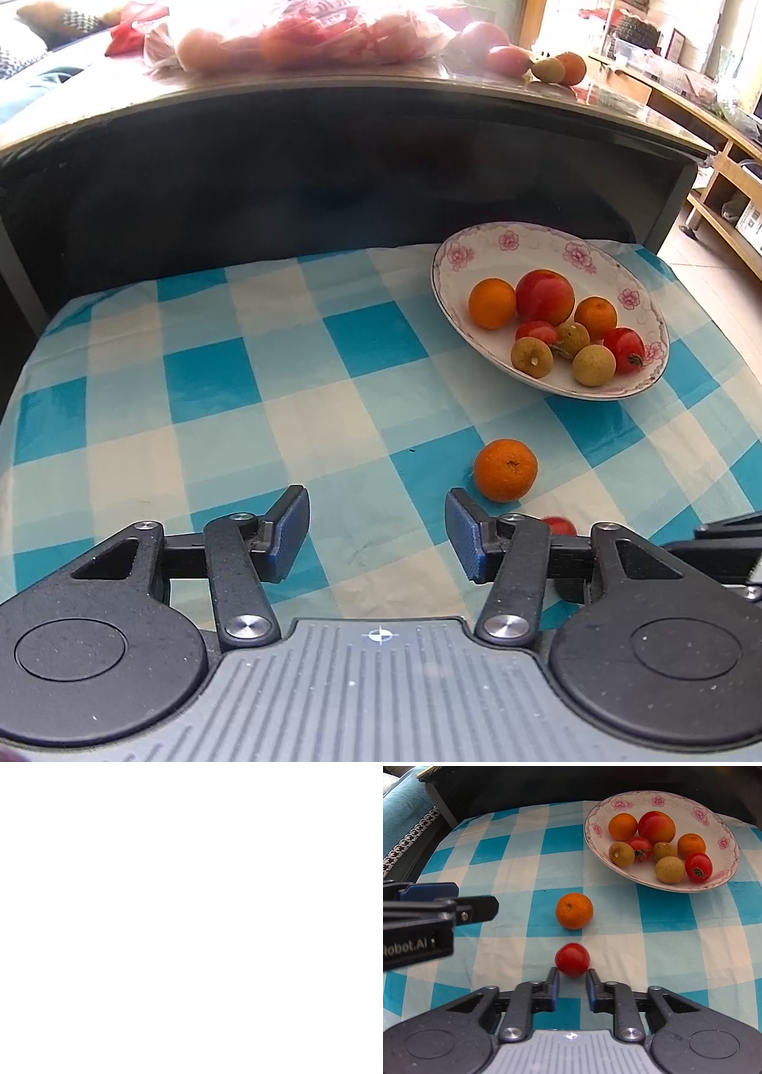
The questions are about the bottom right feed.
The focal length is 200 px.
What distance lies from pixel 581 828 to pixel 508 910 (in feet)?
0.490

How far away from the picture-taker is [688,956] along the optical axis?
0.518ft

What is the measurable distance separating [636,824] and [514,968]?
202 mm

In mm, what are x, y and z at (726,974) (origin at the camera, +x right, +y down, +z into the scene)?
(139, 48, 139)

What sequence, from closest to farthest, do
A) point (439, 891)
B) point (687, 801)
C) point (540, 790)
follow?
point (439, 891) < point (687, 801) < point (540, 790)

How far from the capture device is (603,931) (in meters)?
0.186

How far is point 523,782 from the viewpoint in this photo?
0.268 m

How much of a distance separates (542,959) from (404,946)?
13.2cm

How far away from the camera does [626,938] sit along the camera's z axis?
179 millimetres

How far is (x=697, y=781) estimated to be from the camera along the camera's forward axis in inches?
7.87

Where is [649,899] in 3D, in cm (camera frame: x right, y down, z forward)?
(7.6, -2.0, 19.2)

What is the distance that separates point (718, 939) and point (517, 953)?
0.643 feet

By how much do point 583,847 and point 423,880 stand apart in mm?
268

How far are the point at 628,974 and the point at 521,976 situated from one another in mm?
95

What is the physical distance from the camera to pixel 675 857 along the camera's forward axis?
17.0cm

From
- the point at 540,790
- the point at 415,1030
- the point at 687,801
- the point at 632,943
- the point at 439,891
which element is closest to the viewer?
the point at 415,1030

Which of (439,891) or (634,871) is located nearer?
(439,891)

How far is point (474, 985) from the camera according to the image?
18.0 cm

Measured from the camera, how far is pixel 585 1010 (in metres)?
0.156

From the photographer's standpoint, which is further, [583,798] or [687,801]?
[583,798]

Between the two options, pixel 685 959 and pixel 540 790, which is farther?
pixel 540 790

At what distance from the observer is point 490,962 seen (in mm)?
190

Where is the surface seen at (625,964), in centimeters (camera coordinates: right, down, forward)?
(4.5, 3.8, 16.7)
